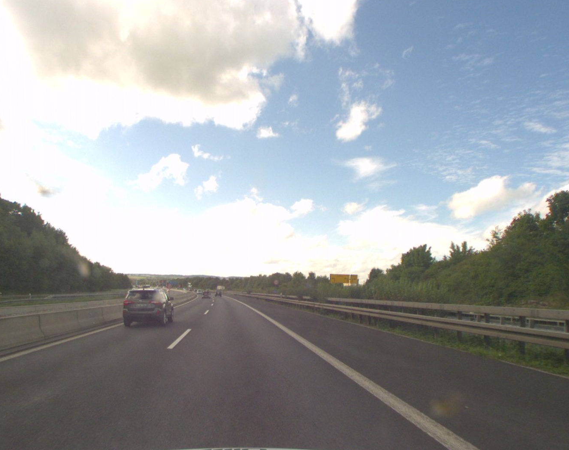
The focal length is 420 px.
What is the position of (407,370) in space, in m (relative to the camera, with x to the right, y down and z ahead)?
(2.27, 2.73, 7.96)

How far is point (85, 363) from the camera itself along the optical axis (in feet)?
27.1

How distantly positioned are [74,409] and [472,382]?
619 cm

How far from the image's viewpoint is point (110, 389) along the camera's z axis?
5986mm

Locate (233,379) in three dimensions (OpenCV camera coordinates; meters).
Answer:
(-0.91, 2.66, 6.95)

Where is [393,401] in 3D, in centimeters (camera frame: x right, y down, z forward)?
(146, 239, 571)

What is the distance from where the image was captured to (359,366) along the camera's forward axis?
8.41 metres

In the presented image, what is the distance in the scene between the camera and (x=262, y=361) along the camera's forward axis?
8.75m

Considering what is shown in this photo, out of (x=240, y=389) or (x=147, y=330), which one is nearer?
(x=240, y=389)

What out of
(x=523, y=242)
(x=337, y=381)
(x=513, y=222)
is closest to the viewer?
(x=337, y=381)

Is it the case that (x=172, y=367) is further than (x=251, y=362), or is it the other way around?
(x=251, y=362)

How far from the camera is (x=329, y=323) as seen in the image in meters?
19.2

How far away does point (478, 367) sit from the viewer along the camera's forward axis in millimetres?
8443

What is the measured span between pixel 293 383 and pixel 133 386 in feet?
8.57

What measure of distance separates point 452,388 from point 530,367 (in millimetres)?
3361

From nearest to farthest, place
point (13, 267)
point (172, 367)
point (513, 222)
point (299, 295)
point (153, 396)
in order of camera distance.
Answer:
point (153, 396) → point (172, 367) → point (299, 295) → point (513, 222) → point (13, 267)

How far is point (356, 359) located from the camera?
9215 millimetres

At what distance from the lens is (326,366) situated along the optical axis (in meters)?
8.32

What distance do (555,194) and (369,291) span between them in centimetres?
4282

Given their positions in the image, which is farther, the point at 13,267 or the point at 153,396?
the point at 13,267

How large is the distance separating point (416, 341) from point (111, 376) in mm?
9205

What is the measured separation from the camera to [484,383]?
6.98m

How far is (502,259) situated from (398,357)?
47.0 metres
